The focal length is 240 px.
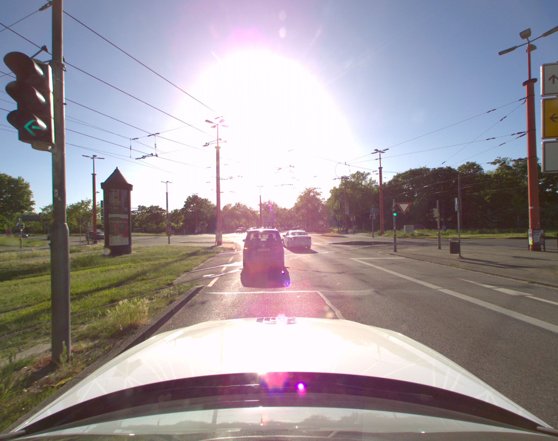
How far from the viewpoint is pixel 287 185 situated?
21513 mm

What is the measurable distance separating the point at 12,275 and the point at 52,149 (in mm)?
9078

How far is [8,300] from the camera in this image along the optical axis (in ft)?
17.1

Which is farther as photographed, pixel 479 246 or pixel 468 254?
pixel 479 246

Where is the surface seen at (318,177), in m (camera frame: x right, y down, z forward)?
(3.74, -4.09, 23.43)

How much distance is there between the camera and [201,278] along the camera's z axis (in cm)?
788

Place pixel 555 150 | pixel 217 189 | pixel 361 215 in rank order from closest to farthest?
pixel 555 150, pixel 217 189, pixel 361 215

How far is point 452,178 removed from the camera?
1890 inches

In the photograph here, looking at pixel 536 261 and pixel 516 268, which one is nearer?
pixel 516 268

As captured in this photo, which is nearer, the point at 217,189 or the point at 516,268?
the point at 516,268

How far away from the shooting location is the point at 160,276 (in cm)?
815

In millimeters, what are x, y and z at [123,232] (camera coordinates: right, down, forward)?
(-9610, 721, 14607)

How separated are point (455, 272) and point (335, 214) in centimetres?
6561

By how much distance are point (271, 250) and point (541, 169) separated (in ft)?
29.1

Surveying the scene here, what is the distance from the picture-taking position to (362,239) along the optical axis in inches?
1157

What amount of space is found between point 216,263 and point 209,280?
14.8 feet

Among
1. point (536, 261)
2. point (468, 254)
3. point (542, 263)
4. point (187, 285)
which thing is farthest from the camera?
point (468, 254)

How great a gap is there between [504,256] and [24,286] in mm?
19447

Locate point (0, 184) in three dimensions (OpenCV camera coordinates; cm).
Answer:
(-5342, -670, 4492)

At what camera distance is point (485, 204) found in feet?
151

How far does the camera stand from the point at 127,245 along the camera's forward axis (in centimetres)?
1476

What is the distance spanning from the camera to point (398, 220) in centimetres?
5759

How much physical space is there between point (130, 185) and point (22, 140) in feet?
47.1
